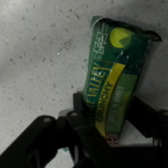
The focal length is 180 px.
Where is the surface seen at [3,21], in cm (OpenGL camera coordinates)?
(-6.7, 5.3, -14.9)

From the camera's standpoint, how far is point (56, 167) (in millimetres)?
208

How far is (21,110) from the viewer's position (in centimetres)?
18.1

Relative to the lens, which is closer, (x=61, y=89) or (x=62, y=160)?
(x=61, y=89)

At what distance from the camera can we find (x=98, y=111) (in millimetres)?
143

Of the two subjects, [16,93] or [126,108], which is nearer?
[126,108]

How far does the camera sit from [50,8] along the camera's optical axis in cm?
14.3

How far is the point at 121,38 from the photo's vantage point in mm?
124

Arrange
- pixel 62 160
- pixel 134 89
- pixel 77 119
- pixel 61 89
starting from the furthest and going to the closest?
pixel 62 160
pixel 61 89
pixel 134 89
pixel 77 119

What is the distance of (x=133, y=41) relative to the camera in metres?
0.124

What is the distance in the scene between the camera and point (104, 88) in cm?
13.7

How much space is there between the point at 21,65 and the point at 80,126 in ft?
0.294

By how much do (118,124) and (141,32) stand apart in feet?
0.236

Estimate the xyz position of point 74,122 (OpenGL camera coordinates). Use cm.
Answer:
(-0.6, -2.4, -11.2)

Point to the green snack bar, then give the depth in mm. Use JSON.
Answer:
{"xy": [113, 79], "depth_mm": 134}

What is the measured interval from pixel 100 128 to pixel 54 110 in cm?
5.4

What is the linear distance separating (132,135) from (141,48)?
96 millimetres

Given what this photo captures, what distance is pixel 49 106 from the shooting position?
0.583ft
